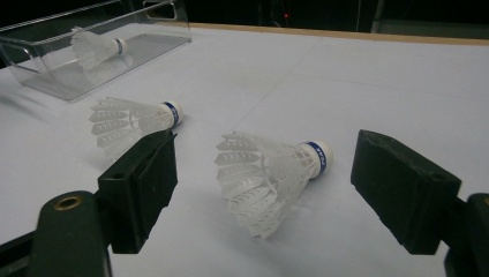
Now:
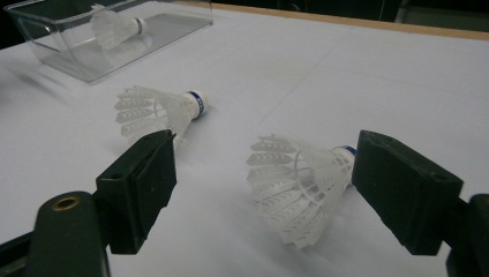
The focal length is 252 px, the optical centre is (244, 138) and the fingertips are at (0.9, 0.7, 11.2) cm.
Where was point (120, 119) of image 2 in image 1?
[96, 131]
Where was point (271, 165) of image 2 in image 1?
[239, 164]
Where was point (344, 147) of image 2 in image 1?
[306, 142]
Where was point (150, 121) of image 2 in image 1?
[126, 132]
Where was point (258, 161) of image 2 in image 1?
[226, 160]
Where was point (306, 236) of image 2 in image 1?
[271, 226]
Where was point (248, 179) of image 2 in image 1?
[217, 178]
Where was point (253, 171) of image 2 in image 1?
[221, 170]
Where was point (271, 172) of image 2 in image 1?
[240, 171]
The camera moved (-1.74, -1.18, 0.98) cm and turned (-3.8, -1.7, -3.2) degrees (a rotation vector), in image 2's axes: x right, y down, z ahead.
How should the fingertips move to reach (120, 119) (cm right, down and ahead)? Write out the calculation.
Same point in image 1: (96, 131)
Lens distortion: small
Without the rotation = (96, 131) rotated by (3.8, 1.7, 3.2) degrees = (106, 107)
Shift in x = 106 - 120 = -14 px
Pixels from centre = 106 - 244 = -138 px
Depth = (focal length × move right - pixels from centre × move ahead) / shift = (252 × (-1.74) - (-138) × 0.98) / (-14) = (-438.48 - (-135.24)) / (-14) = -303.24 / (-14) = 21.7 cm
Right of the camera = (x - centre x) × depth / focal length = (120 - 244) × 21.7 / 252 = -10.7 cm
Down from the camera = (y - centre y) × depth / focal length = (119 - 138) × 21.7 / 252 = -1.6 cm
Offset = (right, down, depth) - fingertips = (-10.7, -1.6, 21.7) - (0.9, 0.7, 11.2) = (-11.6, -2.3, 10.5) cm
Is that point where the fingertips would close? no
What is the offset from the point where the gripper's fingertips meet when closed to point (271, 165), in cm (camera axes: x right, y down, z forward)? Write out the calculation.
Same point in image 1: (239, 164)
Lens distortion: small
Without the rotation = (239, 164) rotated by (3.8, 1.7, 3.2) degrees = (246, 147)
Shift in x = 246 - 271 = -25 px
Pixels from centre = 246 - 244 = 2 px
Depth = (focal length × move right - pixels from centre × move ahead) / shift = (252 × (-1.74) - 2 × 0.98) / (-25) = (-438.48 - 1.96) / (-25) = -440.44 / (-25) = 17.6 cm
Right of the camera = (x - centre x) × depth / focal length = (271 - 244) × 17.6 / 252 = 1.9 cm
Down from the camera = (y - centre y) × depth / focal length = (165 - 138) × 17.6 / 252 = 1.9 cm
Offset = (right, down, depth) - fingertips = (1.9, 1.9, 17.6) - (0.9, 0.7, 11.2) = (1.0, 1.2, 6.4) cm
Is that point where the fingertips would close? no
